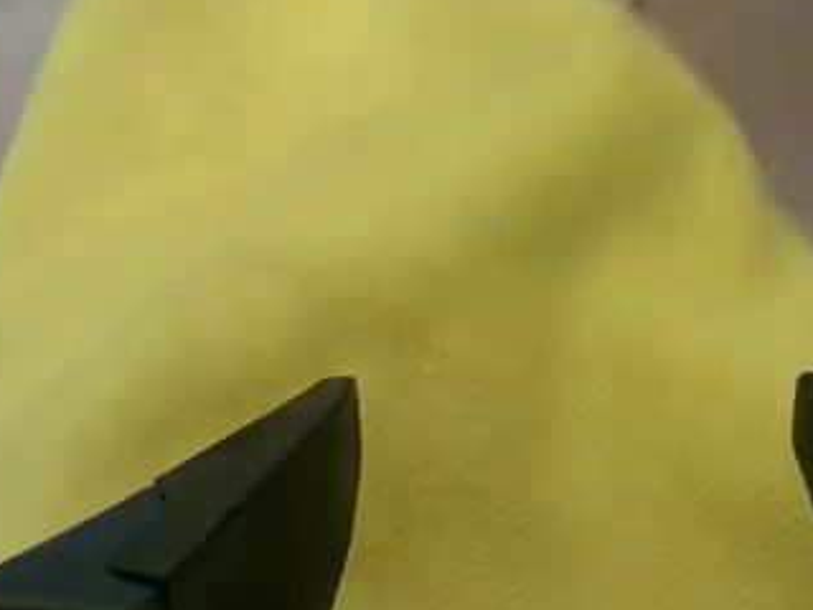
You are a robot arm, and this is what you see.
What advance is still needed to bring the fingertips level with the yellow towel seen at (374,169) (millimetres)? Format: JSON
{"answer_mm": 70}
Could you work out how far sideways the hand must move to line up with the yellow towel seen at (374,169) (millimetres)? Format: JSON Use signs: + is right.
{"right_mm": -35}
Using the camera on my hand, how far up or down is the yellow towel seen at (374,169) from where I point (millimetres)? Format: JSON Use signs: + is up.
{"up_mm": 18}
